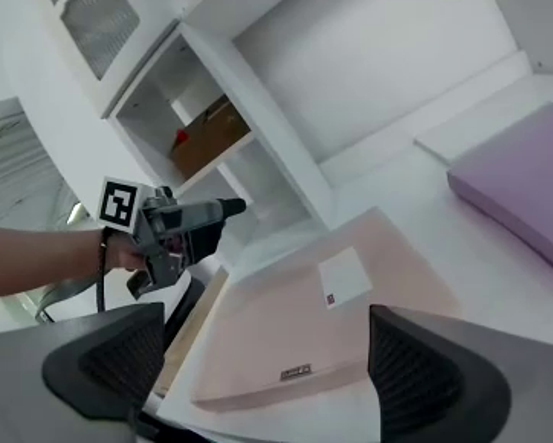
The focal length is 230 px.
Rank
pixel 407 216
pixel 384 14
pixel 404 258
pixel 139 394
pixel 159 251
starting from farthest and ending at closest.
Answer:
pixel 384 14 → pixel 407 216 → pixel 159 251 → pixel 404 258 → pixel 139 394

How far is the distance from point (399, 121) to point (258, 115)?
384 millimetres

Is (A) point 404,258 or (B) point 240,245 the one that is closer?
(A) point 404,258

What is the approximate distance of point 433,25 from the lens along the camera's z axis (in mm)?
394

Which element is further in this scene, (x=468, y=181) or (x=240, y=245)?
(x=240, y=245)

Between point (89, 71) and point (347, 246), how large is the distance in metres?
0.644

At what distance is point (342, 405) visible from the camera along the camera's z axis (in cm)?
19.1

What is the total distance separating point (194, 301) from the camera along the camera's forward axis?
93.1 cm

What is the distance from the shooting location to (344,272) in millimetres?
287

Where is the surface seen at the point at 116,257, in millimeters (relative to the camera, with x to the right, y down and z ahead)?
(-223, 55, 284)

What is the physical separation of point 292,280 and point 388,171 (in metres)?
0.366

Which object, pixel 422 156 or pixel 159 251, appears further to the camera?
pixel 422 156

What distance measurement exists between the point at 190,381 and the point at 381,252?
35.3 centimetres

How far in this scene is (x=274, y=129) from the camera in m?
0.442

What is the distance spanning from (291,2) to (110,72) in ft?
1.557

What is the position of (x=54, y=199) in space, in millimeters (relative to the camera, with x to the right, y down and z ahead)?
(-3734, -280, 2928)

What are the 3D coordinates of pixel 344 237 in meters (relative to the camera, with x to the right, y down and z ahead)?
(0.105, 0.026, 0.351)

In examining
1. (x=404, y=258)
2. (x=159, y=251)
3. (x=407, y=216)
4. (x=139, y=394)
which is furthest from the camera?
(x=407, y=216)

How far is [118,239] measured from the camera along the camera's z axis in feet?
0.912

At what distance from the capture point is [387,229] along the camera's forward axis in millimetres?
300

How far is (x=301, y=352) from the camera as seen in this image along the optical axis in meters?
0.228

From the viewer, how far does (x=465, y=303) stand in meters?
0.194

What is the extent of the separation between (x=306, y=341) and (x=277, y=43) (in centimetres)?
66.1
